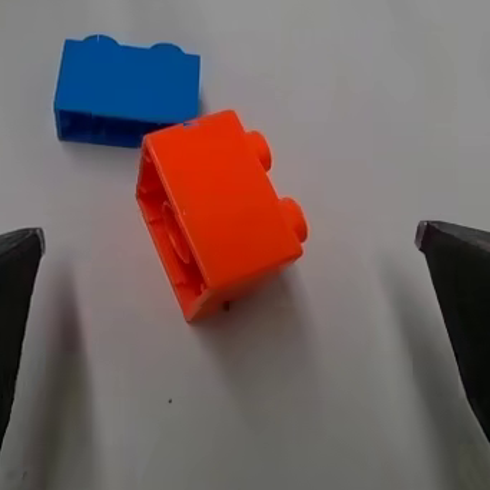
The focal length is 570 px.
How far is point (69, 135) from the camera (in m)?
0.136
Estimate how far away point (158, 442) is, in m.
0.112
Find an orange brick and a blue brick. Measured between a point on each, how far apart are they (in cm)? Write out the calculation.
Orange brick: at (218, 209), depth ≈ 10.2 cm
Blue brick: at (126, 90), depth ≈ 12.7 cm
Gap in the image plane ≈ 3.2 cm
Depth gap = 12.7 - 10.2 = 2.5 cm
Straight-line distance = √(gap in the image plane² + depth gap²) = √(3.2² + 2.5²) = 4.1 cm
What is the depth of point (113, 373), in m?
0.116
